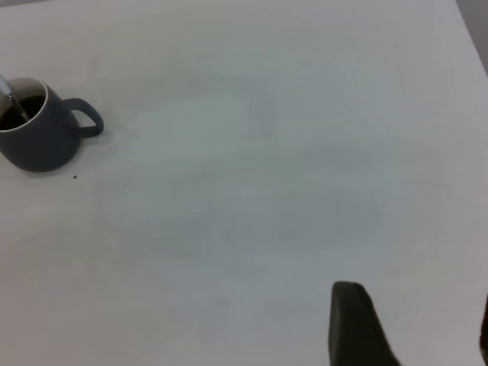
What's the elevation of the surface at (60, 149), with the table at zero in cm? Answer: 2.3cm.
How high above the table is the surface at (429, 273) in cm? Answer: 0.0cm.
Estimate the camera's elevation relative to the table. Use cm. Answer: 46.9cm.
